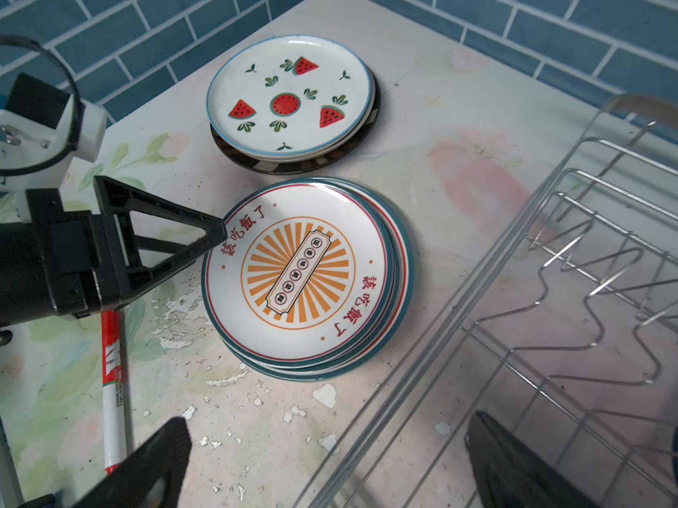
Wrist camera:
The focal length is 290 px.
point (x=377, y=423) depth estimate: 9.5 in
point (x=654, y=401) distance from viewpoint: 9.5 in
camera depth of point (x=546, y=448): 9.1 in
point (x=183, y=186) depth from viewpoint: 14.4 in
point (x=377, y=423)–point (x=284, y=221) distance: 7.9 in
real distance point (x=456, y=363) to point (x=546, y=448): 3.3 in
farther object (point (x=346, y=82) | point (x=456, y=363)): point (x=346, y=82)
